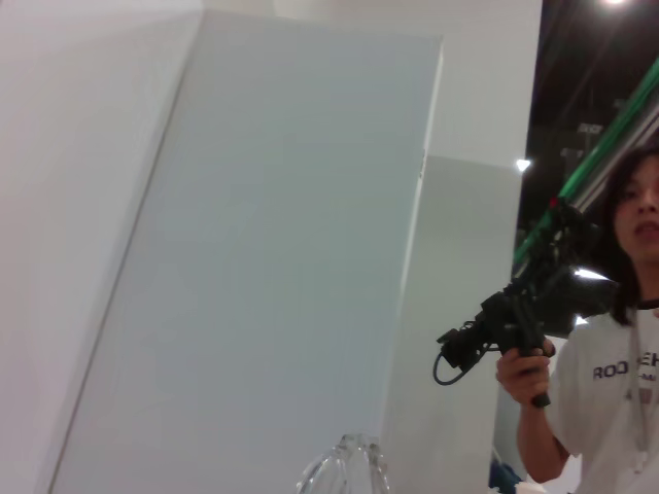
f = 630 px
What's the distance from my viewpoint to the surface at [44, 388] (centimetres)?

73.9 centimetres

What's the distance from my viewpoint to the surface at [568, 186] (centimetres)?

482.7 centimetres

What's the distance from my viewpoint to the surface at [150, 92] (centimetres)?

88.4 centimetres

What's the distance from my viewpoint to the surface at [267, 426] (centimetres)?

80.5 centimetres

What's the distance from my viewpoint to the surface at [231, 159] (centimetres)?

92.3 centimetres

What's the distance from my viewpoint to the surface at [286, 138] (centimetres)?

93.3 centimetres

